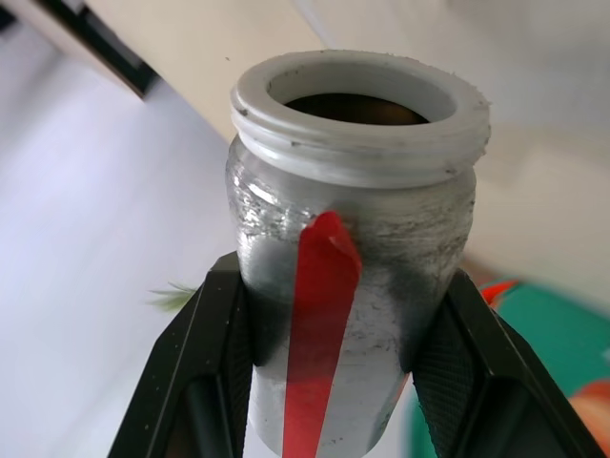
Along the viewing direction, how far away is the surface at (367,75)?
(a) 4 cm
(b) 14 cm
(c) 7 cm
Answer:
(c) 7 cm
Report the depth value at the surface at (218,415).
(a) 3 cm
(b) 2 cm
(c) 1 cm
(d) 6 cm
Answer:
(d) 6 cm
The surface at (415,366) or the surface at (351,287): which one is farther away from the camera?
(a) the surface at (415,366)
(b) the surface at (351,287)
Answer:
(a) the surface at (415,366)
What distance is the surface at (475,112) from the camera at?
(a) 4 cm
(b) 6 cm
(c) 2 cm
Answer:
(b) 6 cm
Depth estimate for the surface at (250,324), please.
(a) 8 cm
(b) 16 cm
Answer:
(a) 8 cm
